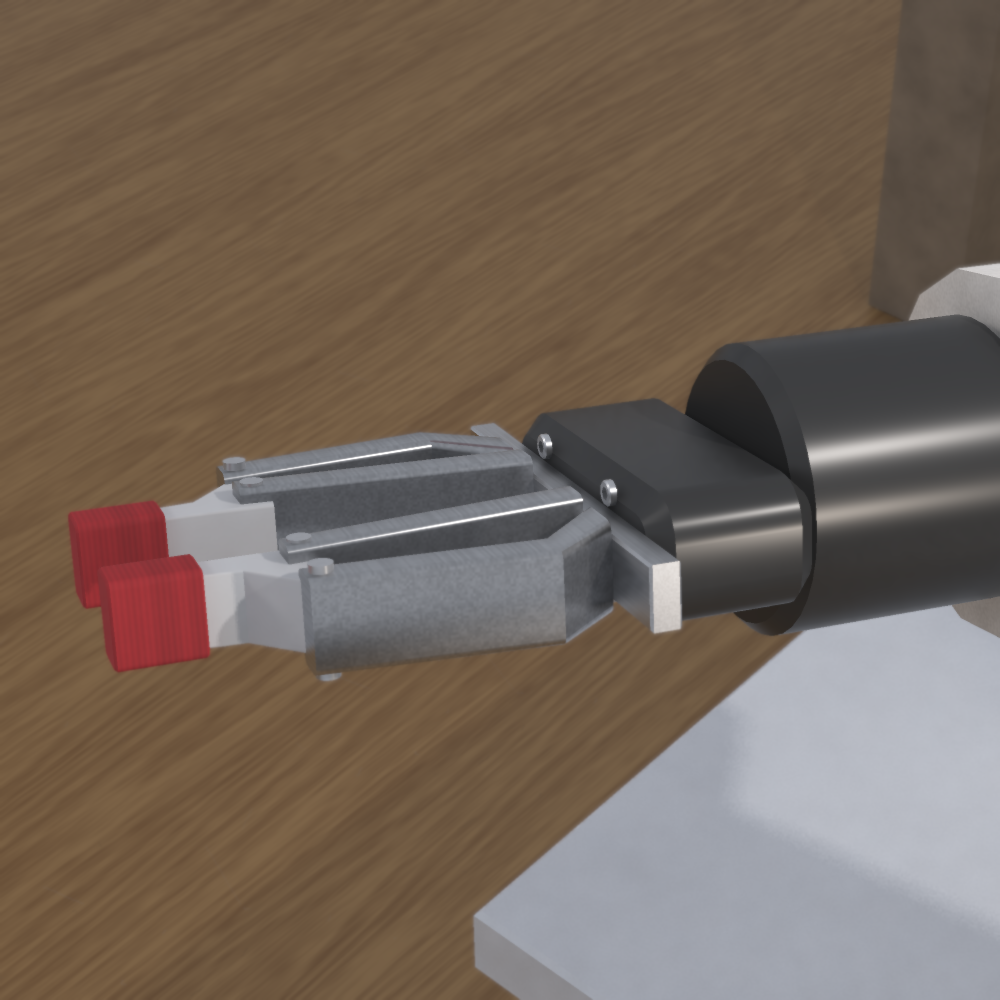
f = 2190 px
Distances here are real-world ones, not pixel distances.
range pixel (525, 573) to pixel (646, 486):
3 cm
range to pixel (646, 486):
40 cm
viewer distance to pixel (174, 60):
250 cm
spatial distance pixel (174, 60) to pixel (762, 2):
69 cm
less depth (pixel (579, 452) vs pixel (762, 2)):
pixel (579, 452)
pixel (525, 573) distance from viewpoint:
38 cm
